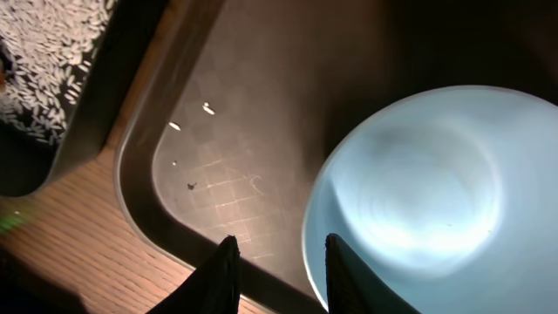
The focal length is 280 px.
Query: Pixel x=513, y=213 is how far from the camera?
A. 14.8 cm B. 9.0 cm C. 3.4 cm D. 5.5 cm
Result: A
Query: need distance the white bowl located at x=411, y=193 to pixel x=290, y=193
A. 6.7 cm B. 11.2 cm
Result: A
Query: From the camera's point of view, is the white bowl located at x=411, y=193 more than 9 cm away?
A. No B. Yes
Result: B
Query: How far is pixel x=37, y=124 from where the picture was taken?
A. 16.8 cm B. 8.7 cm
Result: A
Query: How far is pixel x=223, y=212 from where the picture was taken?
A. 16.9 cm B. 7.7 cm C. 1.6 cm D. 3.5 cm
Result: A
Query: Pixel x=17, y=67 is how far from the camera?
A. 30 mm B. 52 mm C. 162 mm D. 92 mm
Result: C
